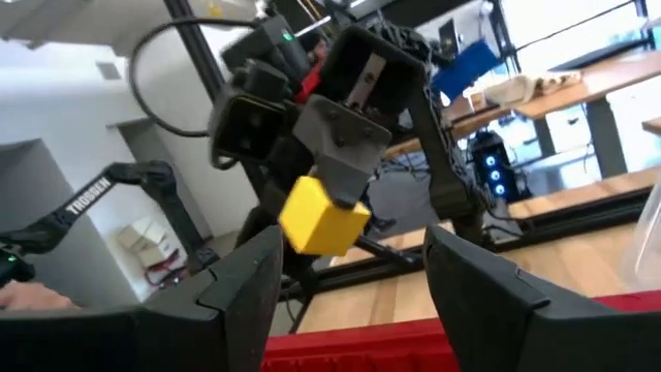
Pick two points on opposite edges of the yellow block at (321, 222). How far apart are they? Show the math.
Physical size ≈ 4.3 cm
Edge pixels: (285, 203), (354, 241)
Size in the image = √((354 - 285)² + (241 - 203)²) = 79 px
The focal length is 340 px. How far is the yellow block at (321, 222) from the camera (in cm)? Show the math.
Depth = focal length × physical size / size in the image = 340 × 4.3 / 79 = 18.5 cm
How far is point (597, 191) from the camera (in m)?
0.661
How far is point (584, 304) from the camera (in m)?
0.061
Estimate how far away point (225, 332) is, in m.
0.061
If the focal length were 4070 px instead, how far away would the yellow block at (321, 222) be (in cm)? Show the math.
Depth = focal length × physical size / size in the image = 4070 × 4.3 / 79 = 221.5 cm
